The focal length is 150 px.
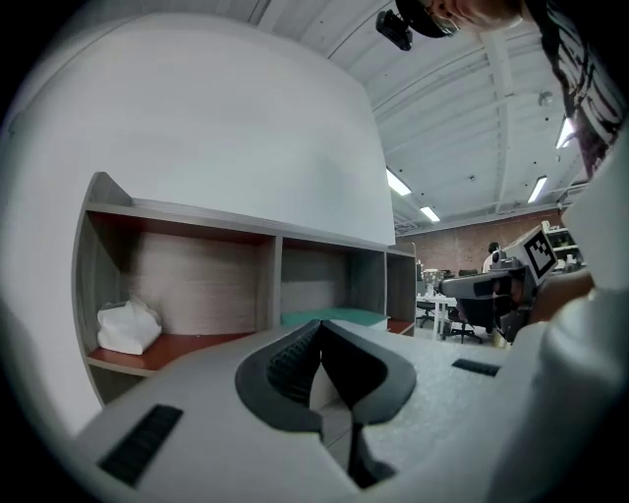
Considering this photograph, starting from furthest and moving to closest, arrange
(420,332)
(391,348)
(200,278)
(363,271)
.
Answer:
(420,332), (363,271), (200,278), (391,348)

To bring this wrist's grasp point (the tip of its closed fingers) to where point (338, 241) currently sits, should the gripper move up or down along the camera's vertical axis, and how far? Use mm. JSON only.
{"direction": "up", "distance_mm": 74}

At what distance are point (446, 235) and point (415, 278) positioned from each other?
15.360 feet

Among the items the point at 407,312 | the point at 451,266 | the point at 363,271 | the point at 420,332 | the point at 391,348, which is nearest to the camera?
the point at 391,348

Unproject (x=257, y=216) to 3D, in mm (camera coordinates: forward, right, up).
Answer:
(332, -143, 82)

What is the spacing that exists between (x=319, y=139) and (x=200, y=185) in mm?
443

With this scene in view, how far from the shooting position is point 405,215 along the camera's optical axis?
155.39 inches

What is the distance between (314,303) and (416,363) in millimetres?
371

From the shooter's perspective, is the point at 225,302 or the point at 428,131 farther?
the point at 428,131

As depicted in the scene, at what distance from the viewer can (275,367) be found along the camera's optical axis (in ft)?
0.199

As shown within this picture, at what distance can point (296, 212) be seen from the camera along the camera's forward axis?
1.298 feet

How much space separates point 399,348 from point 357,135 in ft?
2.915

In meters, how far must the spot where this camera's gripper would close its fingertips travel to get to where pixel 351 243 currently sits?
0.237

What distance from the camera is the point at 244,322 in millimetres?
292

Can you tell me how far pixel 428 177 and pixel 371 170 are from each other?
8.522ft

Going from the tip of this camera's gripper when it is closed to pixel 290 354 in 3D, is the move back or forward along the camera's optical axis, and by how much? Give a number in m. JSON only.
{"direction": "back", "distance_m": 0.038}

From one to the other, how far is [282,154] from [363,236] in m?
0.398

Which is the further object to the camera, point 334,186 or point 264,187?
point 334,186

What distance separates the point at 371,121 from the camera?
0.800m

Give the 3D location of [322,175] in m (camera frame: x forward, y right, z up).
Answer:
(0.466, 0.017, 0.255)

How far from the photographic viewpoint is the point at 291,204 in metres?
0.388

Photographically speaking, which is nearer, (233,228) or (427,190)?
(233,228)

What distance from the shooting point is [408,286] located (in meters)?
0.550

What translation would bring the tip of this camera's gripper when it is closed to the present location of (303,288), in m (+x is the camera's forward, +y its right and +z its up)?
(0.280, -0.047, -0.047)

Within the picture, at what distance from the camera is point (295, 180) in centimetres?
40.3

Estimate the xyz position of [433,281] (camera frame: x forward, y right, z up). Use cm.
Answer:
(207.1, 192.7, -50.7)

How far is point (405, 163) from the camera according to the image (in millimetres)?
2009
